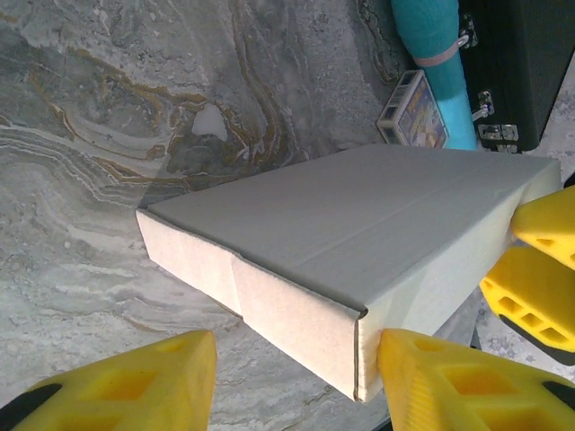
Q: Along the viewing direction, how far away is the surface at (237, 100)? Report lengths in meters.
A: 0.196 m
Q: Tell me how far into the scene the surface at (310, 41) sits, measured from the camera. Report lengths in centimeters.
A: 22.4 cm
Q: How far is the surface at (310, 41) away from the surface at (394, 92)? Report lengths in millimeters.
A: 105 mm
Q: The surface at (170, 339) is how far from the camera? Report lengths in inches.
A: 3.3 in
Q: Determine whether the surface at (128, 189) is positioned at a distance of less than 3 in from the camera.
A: no
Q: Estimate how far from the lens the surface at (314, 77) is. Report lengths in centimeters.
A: 23.2 cm
